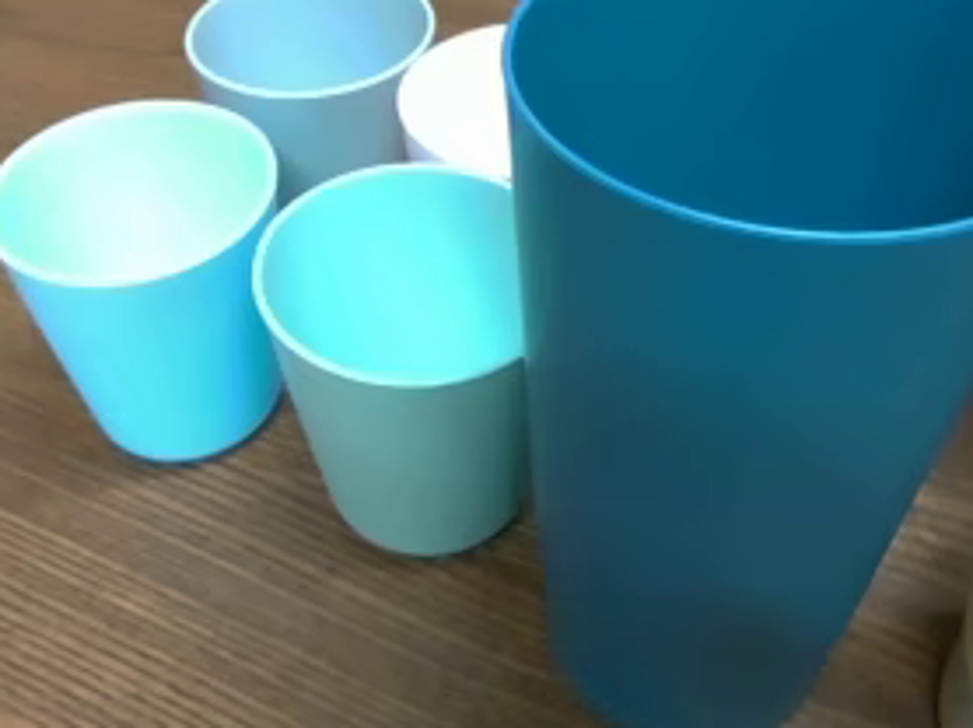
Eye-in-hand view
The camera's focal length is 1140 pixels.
Seen from the camera, the light blue cup at [134, 194] lies at a depth of 331 millimetres.
Along the camera's viewing axis, the dark blue cup at [810, 103] is 223 millimetres out.
The light blue cup at [134, 194] is approximately 57 millimetres in width.
The actual distance between the light blue cup at [134, 194] and the dark blue cup at [810, 103] is close to 195 millimetres.
